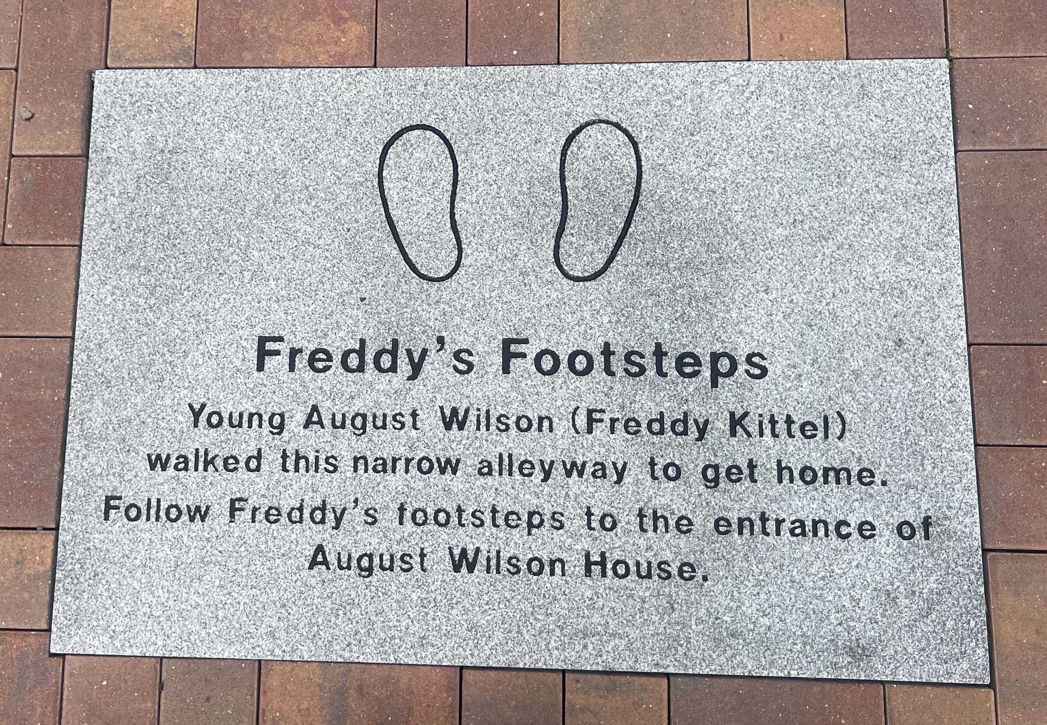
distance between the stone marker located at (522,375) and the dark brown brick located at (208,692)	44.9 centimetres.
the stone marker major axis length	91.3 centimetres.
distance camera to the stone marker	77.0 centimetres.
